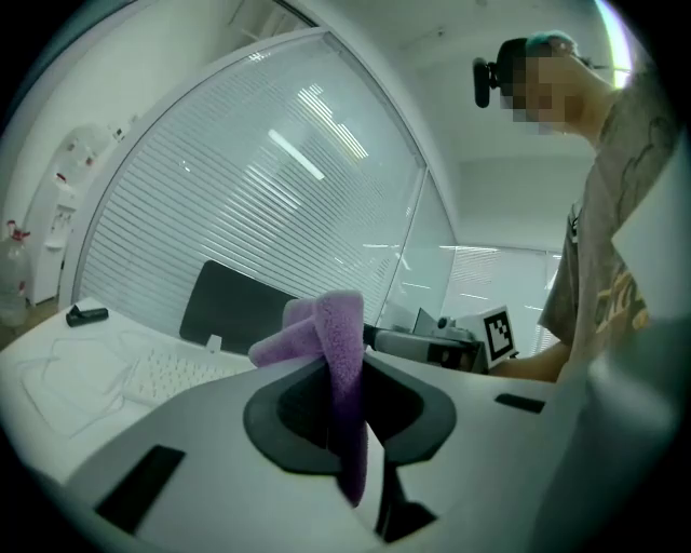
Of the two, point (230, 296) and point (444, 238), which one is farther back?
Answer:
point (444, 238)
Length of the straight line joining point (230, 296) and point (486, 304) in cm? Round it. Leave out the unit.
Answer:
230
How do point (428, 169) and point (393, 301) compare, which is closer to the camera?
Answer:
point (393, 301)
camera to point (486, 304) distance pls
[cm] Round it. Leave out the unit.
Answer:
154
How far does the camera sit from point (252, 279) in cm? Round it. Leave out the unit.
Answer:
44
